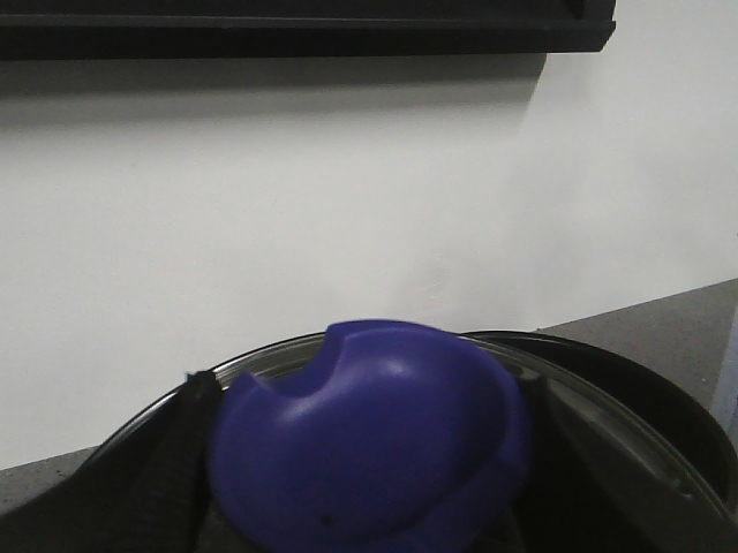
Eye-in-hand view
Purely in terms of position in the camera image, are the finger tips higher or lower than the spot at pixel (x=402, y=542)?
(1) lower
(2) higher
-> 2
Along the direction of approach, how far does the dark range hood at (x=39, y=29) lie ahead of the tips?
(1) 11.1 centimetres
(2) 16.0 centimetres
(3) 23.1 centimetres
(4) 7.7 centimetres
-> 3
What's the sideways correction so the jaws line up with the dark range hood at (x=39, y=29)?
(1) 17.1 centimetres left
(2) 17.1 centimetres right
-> 1
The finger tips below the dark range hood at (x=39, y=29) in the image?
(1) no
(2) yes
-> 2
